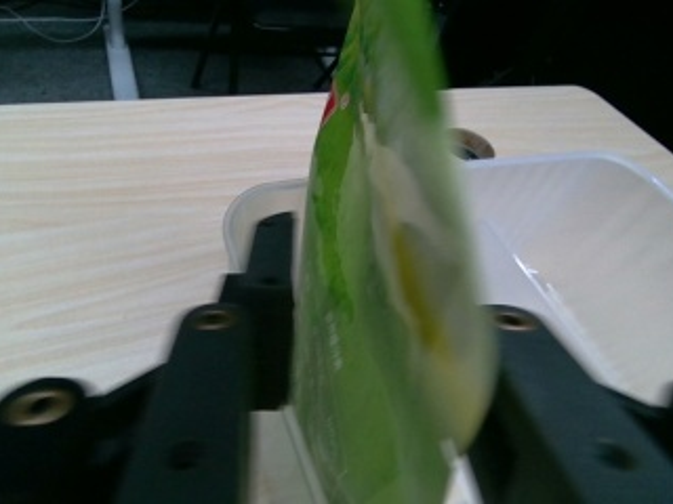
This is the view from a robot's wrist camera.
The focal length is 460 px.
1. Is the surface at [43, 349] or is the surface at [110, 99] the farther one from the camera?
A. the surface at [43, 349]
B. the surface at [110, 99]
B.
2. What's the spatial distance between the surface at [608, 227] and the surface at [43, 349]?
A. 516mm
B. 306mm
B.
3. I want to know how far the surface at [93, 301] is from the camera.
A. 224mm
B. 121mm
A.
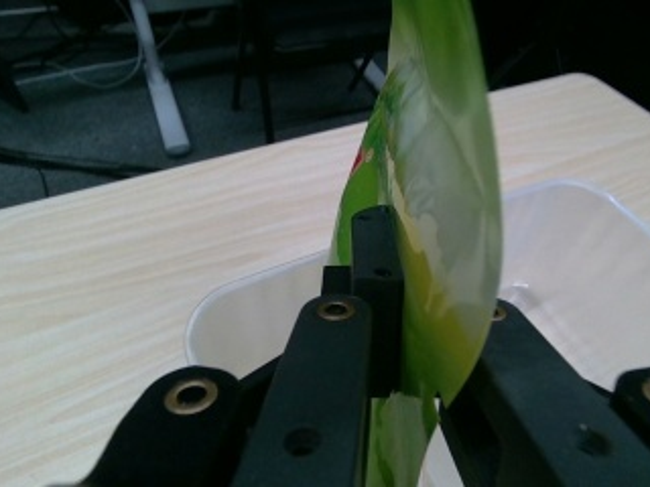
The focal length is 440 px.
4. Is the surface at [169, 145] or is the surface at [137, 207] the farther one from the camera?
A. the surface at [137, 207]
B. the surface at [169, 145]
B.
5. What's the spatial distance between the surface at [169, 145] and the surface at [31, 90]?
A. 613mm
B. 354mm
A.
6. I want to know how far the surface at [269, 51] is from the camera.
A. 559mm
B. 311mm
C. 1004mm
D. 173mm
C.
